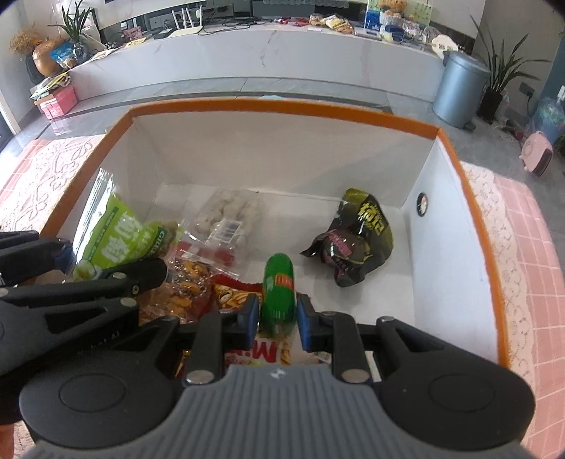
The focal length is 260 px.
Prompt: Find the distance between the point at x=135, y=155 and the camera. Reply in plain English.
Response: Depth: 225 mm.

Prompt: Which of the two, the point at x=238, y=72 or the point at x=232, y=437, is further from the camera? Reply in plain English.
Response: That's the point at x=238, y=72.

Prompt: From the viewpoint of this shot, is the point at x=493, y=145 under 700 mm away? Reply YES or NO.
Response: NO.

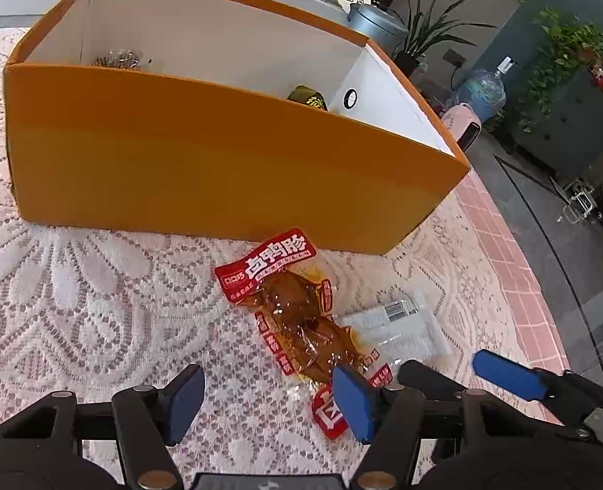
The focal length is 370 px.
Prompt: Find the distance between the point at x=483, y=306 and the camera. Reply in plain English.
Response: Depth: 359 mm.

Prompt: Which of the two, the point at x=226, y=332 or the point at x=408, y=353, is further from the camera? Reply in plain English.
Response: That's the point at x=408, y=353.

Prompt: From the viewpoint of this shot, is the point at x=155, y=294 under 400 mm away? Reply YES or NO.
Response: YES.

